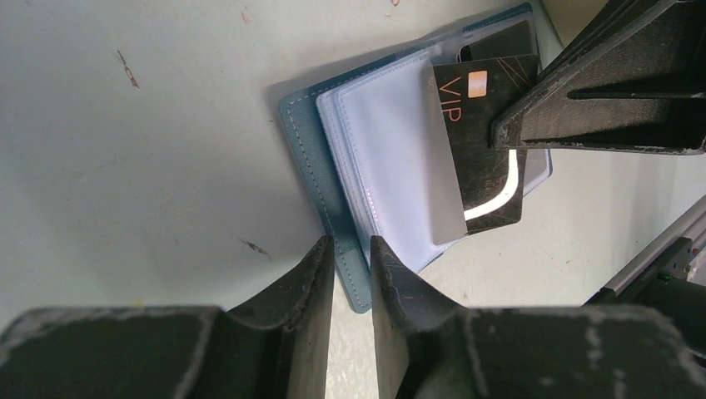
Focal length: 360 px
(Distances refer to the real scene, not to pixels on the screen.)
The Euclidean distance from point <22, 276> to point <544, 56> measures 25.7 cm.
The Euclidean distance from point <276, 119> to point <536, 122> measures 11.4 cm.
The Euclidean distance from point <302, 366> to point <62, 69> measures 10.2 cm.
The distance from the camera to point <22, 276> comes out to 10.0 cm.
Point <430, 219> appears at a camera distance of 17.2 cm.
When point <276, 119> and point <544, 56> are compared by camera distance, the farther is point <544, 56>.
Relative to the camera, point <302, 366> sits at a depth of 6.2 cm.
